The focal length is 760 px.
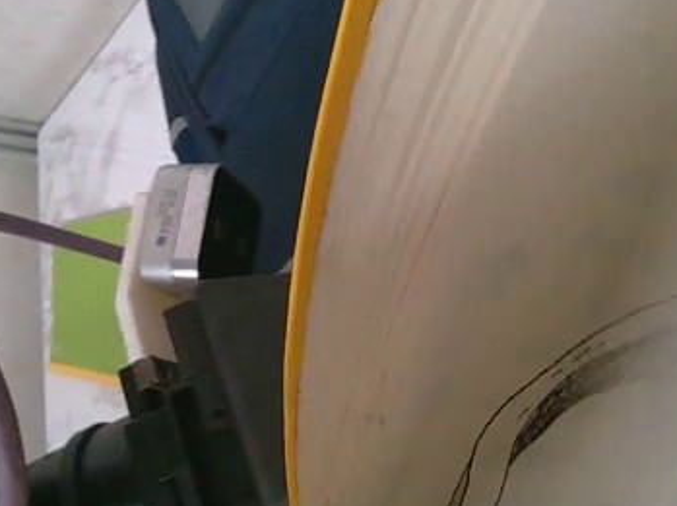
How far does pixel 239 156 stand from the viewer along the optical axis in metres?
0.399

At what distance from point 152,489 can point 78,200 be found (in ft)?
2.035

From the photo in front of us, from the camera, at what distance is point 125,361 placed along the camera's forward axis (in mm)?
631

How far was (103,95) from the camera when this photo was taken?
0.711 meters

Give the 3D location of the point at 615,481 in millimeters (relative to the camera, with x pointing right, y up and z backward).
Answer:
(58, -48, -160)

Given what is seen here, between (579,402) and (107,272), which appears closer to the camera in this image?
(579,402)

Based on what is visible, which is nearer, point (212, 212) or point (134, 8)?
point (212, 212)

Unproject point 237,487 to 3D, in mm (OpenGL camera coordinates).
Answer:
(-23, -53, -167)

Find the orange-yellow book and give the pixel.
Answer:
[608,190]

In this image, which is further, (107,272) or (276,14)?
(107,272)

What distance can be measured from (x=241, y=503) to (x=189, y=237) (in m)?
0.079

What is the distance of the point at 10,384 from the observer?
0.837 metres

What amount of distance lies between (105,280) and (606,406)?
583 millimetres

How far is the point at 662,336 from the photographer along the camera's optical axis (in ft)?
0.526

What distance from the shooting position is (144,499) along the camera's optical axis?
0.177m

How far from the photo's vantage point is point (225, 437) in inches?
6.78

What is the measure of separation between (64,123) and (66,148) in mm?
31

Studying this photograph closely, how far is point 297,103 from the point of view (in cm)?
36.7
